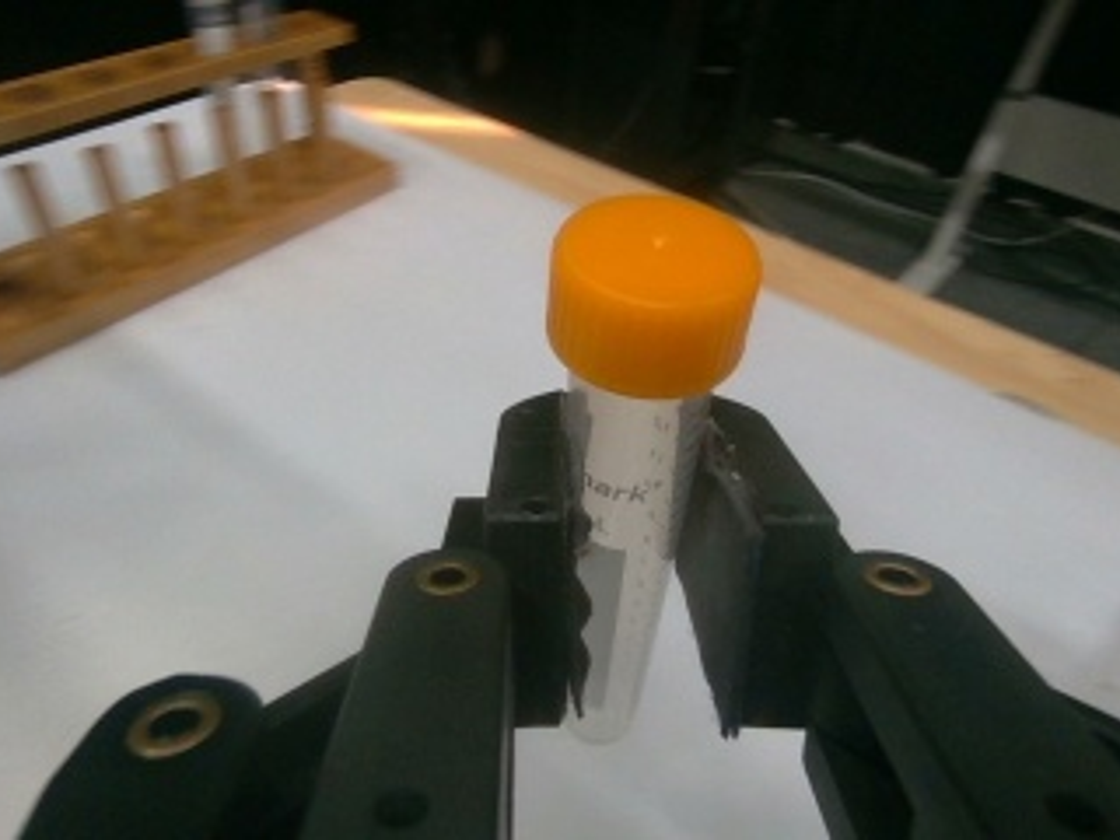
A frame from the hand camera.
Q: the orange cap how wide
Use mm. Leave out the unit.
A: 16
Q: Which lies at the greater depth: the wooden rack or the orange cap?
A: wooden rack
